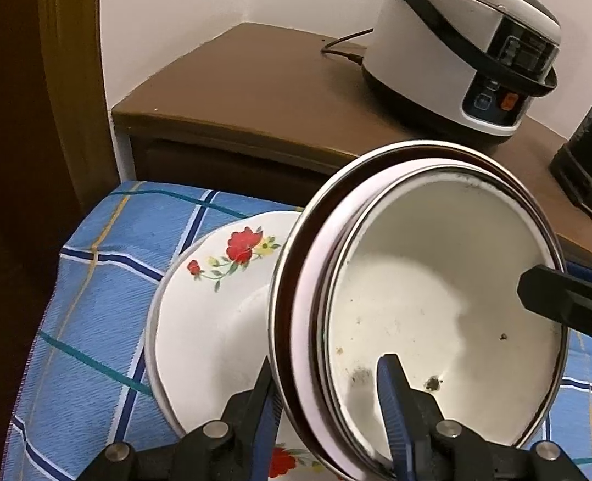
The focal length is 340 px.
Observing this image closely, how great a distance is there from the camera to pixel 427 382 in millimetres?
135

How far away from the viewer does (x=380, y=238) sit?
0.133 meters

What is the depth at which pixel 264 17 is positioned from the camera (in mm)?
509

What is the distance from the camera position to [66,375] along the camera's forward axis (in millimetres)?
162

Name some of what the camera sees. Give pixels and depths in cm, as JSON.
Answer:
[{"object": "flowered plate", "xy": [216, 317], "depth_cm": 18.8}, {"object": "blue checked cloth", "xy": [106, 317], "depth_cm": 19.8}]

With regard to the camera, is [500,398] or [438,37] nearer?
[500,398]

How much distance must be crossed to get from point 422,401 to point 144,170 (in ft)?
1.132

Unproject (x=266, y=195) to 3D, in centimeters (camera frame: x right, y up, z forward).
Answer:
(-2.9, 4.4, 32.9)

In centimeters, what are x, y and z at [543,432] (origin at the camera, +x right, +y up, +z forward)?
(21.2, -16.2, 19.6)

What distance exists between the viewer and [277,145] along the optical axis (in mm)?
287

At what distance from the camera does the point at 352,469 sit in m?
0.087

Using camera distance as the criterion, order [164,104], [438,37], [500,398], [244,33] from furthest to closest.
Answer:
[244,33] → [164,104] → [438,37] → [500,398]

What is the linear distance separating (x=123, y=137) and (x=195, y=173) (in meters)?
0.089

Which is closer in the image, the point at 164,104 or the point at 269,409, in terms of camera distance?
the point at 269,409

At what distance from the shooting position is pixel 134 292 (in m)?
0.215

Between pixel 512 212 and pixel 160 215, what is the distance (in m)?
0.245

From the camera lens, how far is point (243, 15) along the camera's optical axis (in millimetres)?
499

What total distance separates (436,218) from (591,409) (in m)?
0.318
